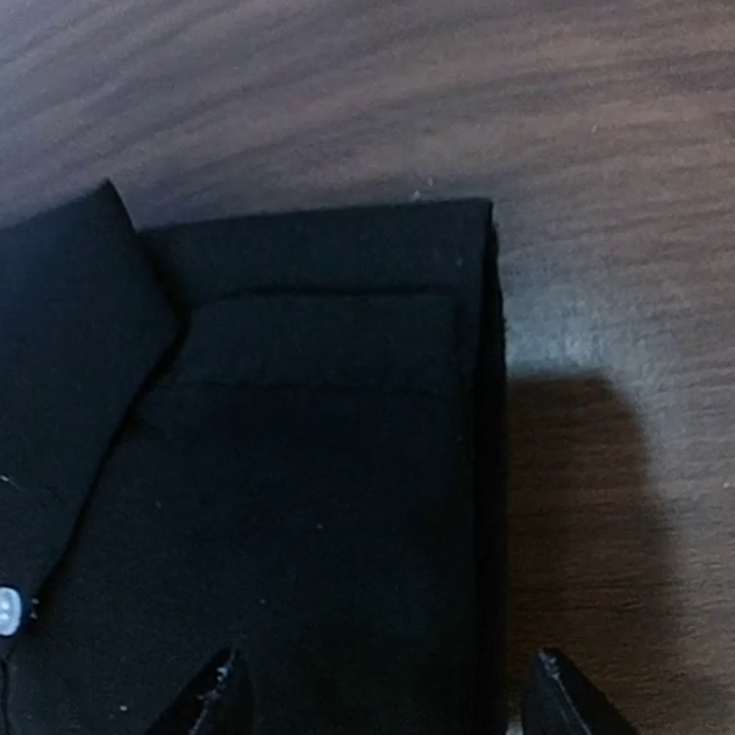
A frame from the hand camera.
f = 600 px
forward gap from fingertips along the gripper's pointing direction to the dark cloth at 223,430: 0.028m.
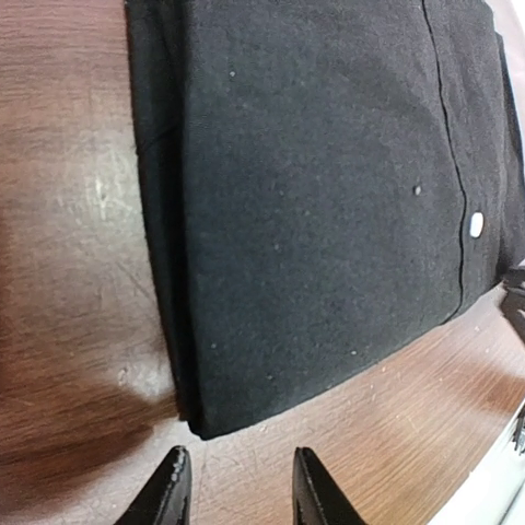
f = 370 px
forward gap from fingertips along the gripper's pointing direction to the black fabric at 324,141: 0.044m.
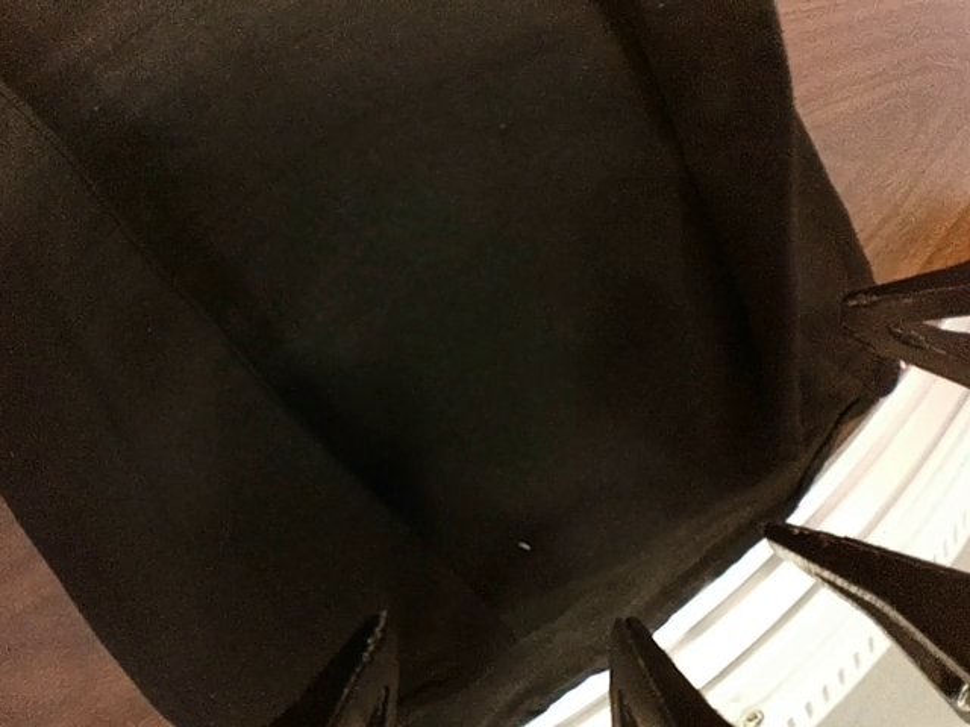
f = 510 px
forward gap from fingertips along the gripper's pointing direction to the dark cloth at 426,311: 0.049m.
